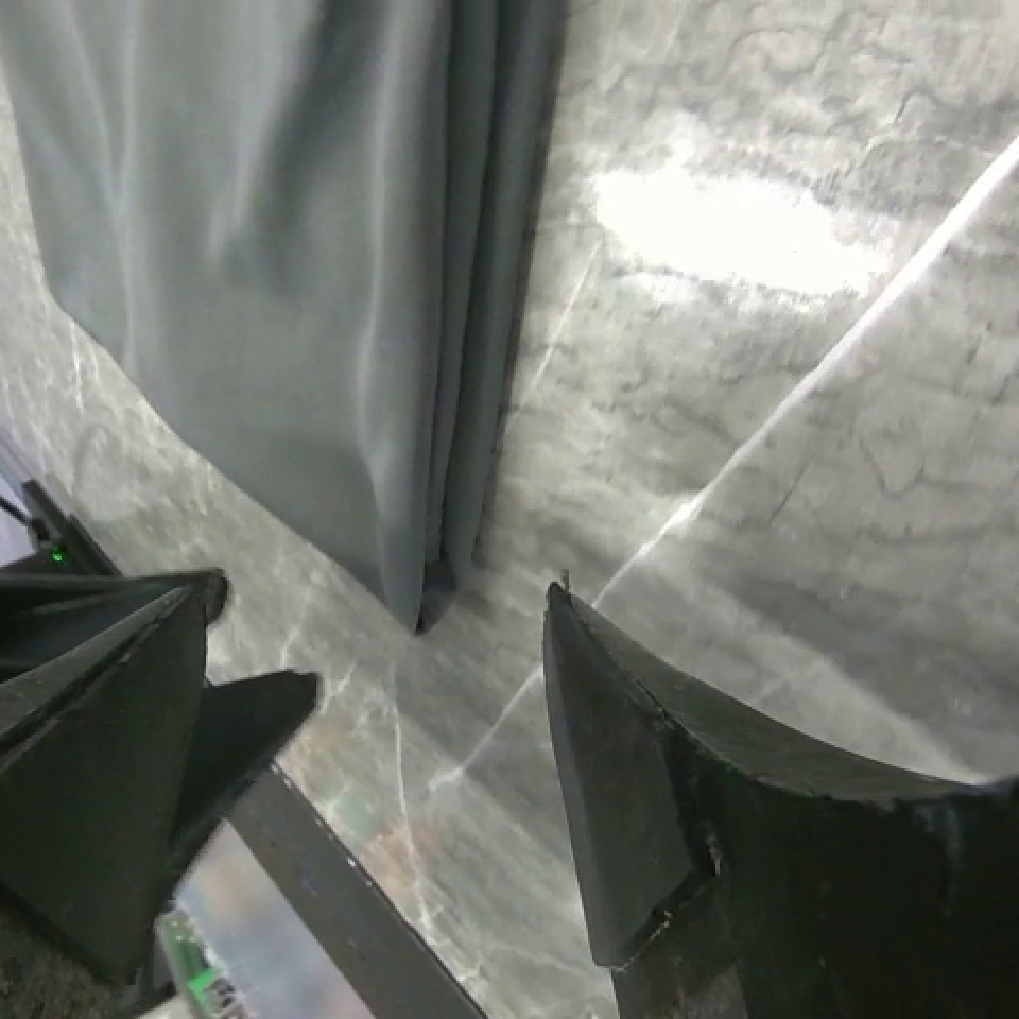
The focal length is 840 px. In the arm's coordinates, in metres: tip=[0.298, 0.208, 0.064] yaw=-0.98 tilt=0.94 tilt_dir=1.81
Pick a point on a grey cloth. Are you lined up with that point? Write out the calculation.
Grey cloth: pixel (283, 190)
Where the gripper would land, going straight down: (573, 507)
Gap right in the picture ≈ -0.065 m
Gap up in the picture ≈ 0.056 m
Picture right, in the arm's axes = (cos(yaw), sin(yaw)) = (cos(-0.98), sin(-0.98)) = (0.557, -0.830)
Picture up, in the arm's axes = (-sin(yaw), cos(yaw)) = (0.830, 0.557)
Move = gap right × picture right + gap up × picture up = -0.065 × (0.557, -0.830) + 0.056 × (0.830, 0.557) = (0.010, 0.085) m
Goal = tip + move = (0.298, 0.208) + (0.010, 0.085) = (0.308, 0.293) m
Distance to move = √(0.010² + 0.085²) = 0.086 m
Lined up (within 0.02 m)? 0.086 ≥ 0.02, so no
